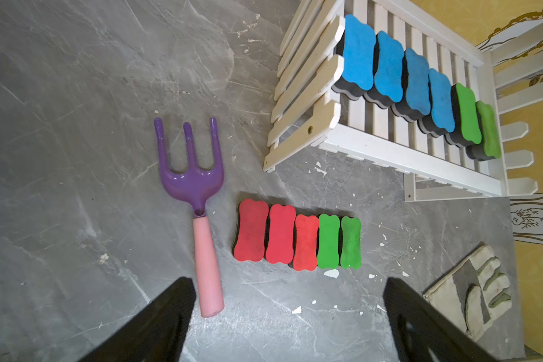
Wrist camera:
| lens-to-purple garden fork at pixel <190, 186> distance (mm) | 248 |
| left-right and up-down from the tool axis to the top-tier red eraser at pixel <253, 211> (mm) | left: 42; down: 70 |
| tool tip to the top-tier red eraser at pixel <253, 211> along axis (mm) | 152 |
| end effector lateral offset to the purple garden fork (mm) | left: 116 |
